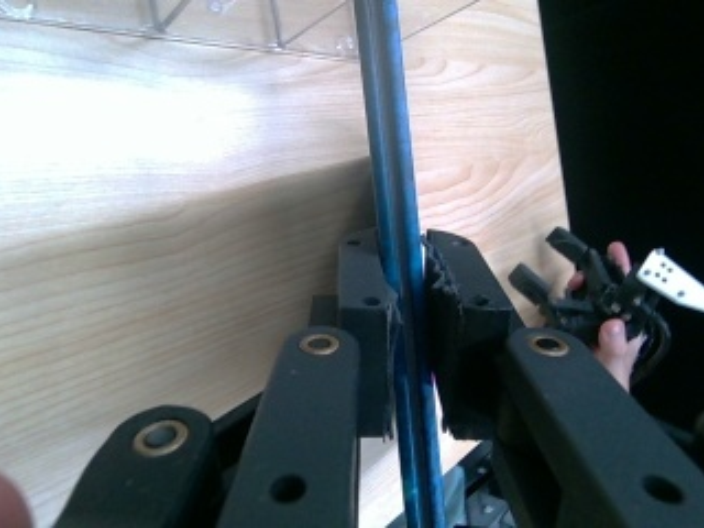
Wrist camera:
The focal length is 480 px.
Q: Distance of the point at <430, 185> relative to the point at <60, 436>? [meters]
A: 0.317 meters
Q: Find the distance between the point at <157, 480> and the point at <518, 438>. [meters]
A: 0.053 meters
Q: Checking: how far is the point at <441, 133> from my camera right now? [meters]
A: 0.429 meters
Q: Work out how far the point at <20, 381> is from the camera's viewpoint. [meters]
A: 0.210 meters
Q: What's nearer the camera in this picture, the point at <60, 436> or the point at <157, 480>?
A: the point at <157, 480>
